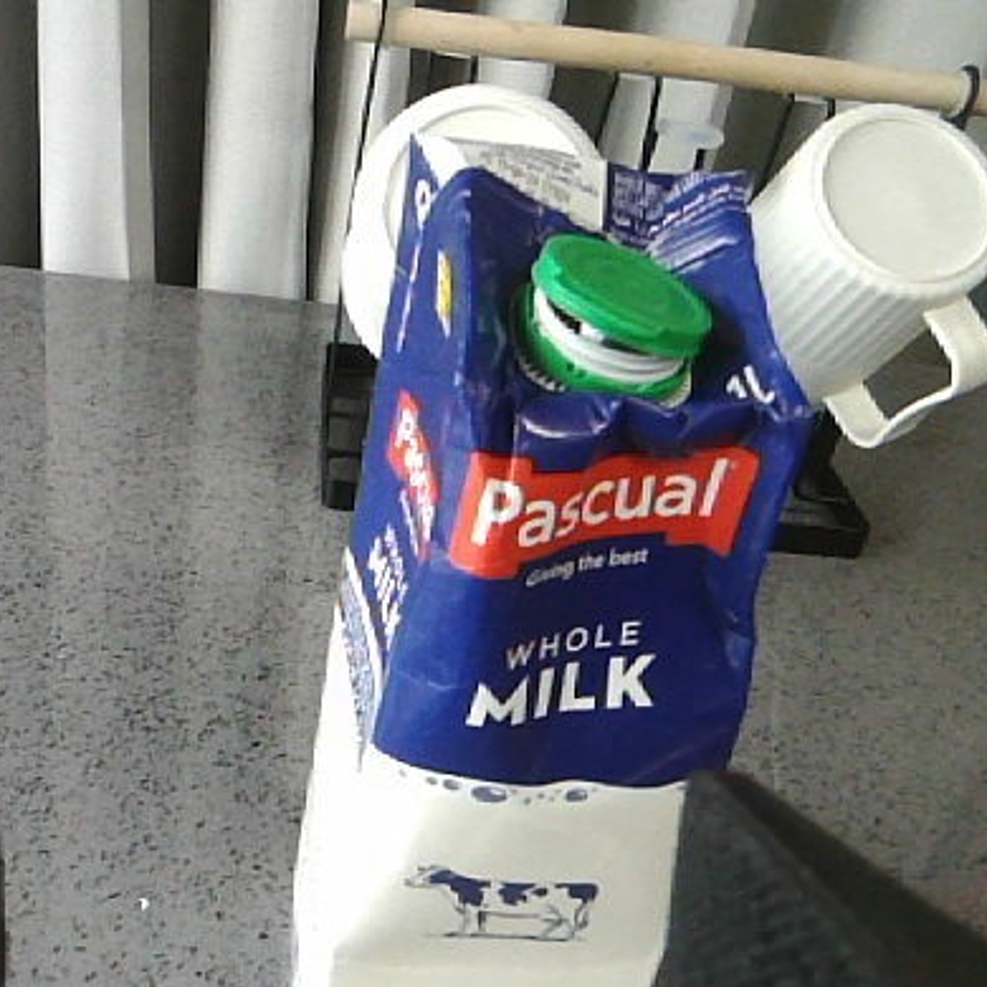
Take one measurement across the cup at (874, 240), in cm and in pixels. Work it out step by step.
Actual size ≈ 9.9 cm
Endpoints: (810, 139), (968, 389)
Size in pixels = √((968 − 810)² + (389 − 139)²) = 296 px
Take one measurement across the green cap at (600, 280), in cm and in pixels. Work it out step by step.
Actual size ≈ 2.9 cm
Endpoints: (543, 248), (703, 339)
Size in pixels = √((703 − 543)² + (339 − 248)²) = 184 px
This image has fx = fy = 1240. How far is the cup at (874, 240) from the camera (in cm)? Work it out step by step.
Depth = focal length × actual size / size in pixels = 1240 × 9.9 / 296 = 41.5 cm
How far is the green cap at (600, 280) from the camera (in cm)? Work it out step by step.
Depth = focal length × actual size / size in pixels = 1240 × 2.9 / 184 = 19.5 cm
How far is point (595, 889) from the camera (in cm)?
24.6
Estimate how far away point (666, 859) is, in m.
0.242
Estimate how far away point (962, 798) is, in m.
0.400
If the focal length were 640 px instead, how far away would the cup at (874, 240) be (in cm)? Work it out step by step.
Depth = focal length × actual size / size in pixels = 640 × 9.9 / 296 = 21.4 cm
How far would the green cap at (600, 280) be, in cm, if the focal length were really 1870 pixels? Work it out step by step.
Depth = focal length × actual size / size in pixels = 1870 × 2.9 / 184 = 29.5 cm
